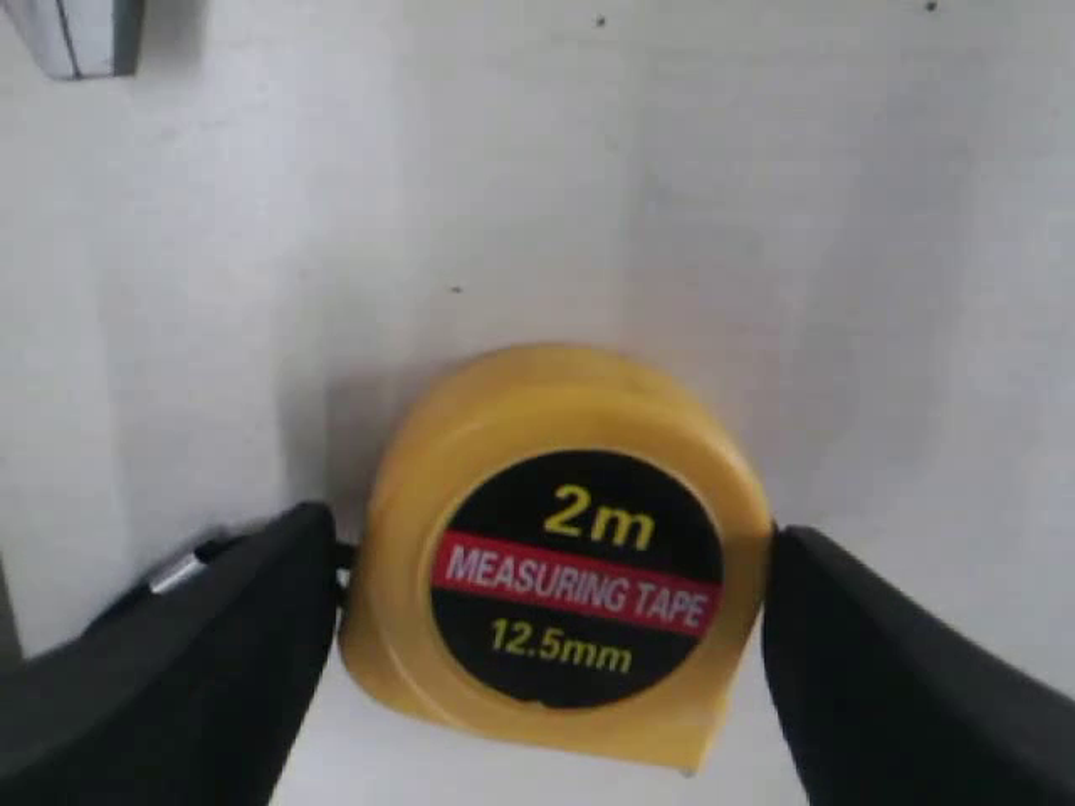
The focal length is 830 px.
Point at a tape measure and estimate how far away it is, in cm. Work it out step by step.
Location: (558, 588)
Opposite edges: (372, 500), (762, 597)
Span in the image = sqrt((762 - 372)^2 + (597 - 500)^2) = 402 px
Physical span: about 5.7 cm
Depth = focal length * physical span / span in the image = 830 * 5.7 / 402 = 11.8 cm
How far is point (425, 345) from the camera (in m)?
0.123
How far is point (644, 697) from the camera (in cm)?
12.2
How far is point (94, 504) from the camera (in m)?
0.129
